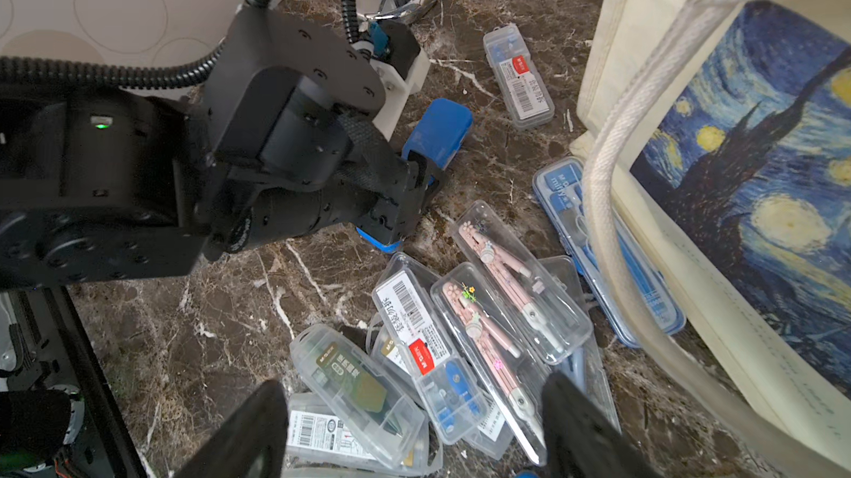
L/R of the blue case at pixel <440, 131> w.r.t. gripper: right
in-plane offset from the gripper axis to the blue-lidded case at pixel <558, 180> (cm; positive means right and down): (13.4, 5.4)
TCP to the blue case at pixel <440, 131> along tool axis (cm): 28.6
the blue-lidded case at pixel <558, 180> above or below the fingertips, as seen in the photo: above
